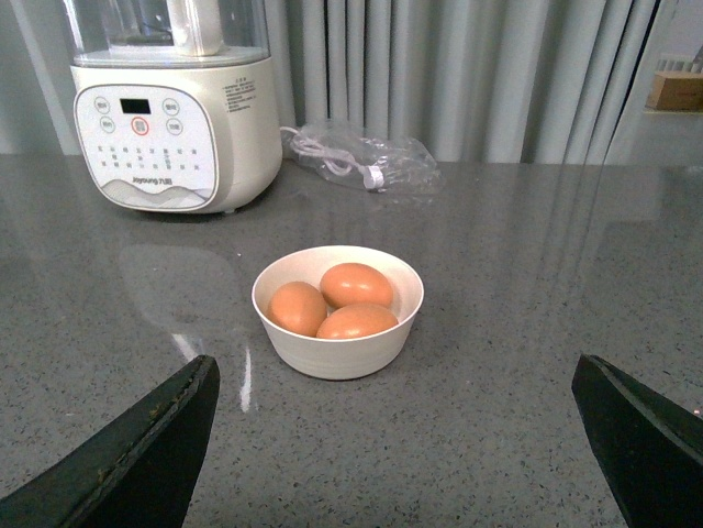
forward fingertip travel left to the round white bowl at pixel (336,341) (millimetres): 126
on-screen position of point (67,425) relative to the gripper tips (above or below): below
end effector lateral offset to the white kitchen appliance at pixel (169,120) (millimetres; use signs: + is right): -190
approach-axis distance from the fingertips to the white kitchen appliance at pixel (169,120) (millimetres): 370
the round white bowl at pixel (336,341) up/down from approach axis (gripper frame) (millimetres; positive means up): -96
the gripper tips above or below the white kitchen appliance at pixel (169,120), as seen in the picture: below
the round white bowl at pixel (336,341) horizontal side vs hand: left
